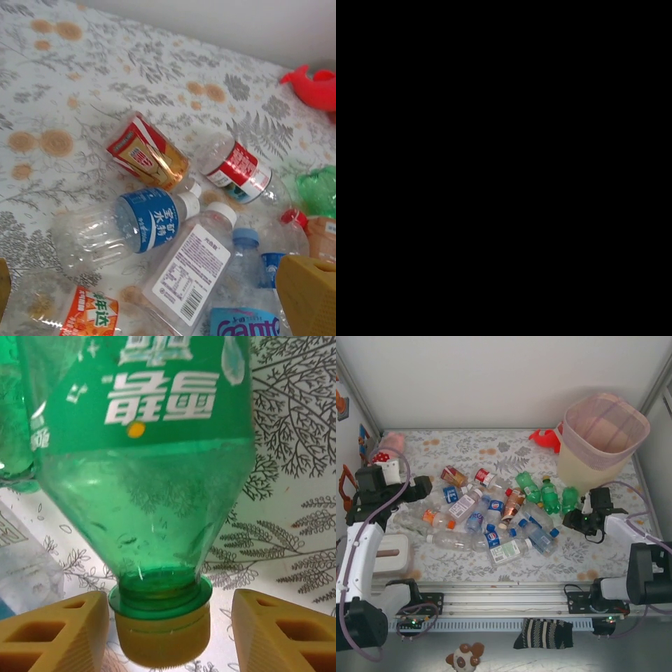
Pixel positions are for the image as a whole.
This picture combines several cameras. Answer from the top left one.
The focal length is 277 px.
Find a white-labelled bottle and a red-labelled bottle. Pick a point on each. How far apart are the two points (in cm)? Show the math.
White-labelled bottle: pixel (192, 273), depth ≈ 28.8 cm
Red-labelled bottle: pixel (147, 154), depth ≈ 31.1 cm
Offset in the image plane ≈ 13.4 cm
Depth offset = 31.1 − 28.8 = 2.3 cm
Distance = √(offset in the image plane² + depth offset²) = √(13.4² + 2.3²) = 13.6 cm
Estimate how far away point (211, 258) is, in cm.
30.2
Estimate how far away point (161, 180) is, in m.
0.324
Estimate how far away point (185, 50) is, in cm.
50.6
